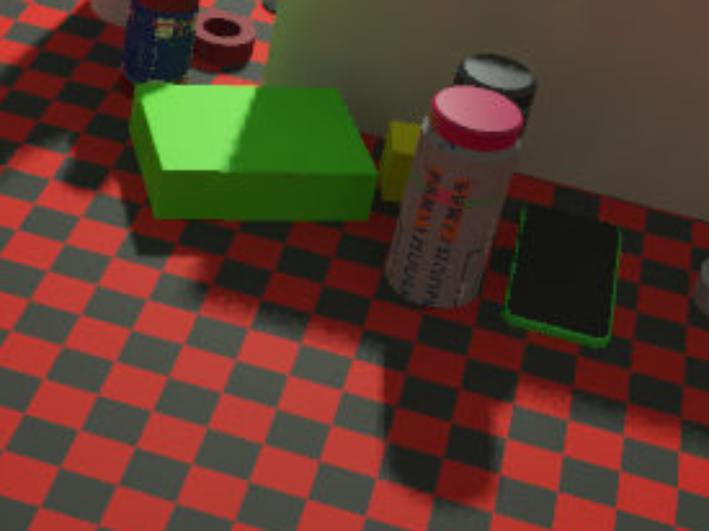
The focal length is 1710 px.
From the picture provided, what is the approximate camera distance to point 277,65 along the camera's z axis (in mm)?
1292

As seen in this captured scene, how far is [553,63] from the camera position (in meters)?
1.252

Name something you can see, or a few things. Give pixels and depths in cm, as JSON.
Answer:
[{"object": "box", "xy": [251, 153], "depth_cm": 117.9}, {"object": "phone", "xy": [563, 277], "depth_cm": 118.9}, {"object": "bottle", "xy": [163, 11], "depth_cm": 123.8}, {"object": "jar", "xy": [455, 197], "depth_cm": 108.6}]

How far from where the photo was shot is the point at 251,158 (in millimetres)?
1174

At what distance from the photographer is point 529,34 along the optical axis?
4.077ft

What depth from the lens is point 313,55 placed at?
4.205ft

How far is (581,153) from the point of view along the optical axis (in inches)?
50.70
